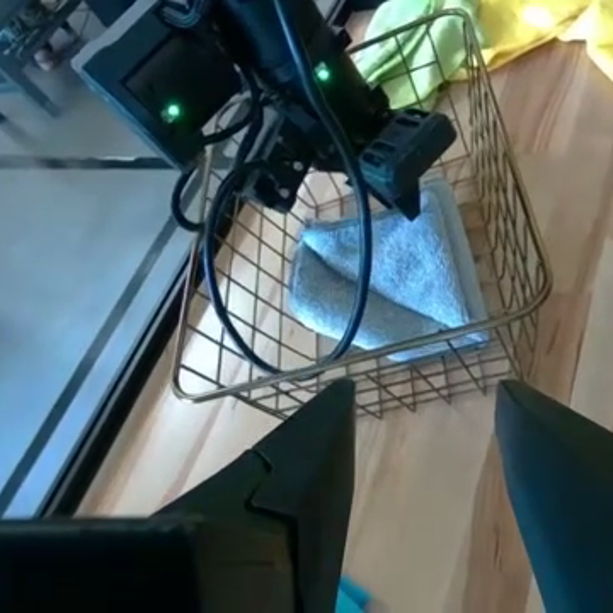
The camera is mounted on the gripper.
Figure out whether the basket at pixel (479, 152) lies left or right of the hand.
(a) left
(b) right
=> (b)
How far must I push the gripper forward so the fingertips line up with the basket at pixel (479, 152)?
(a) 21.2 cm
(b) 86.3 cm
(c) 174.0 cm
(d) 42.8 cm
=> (d)
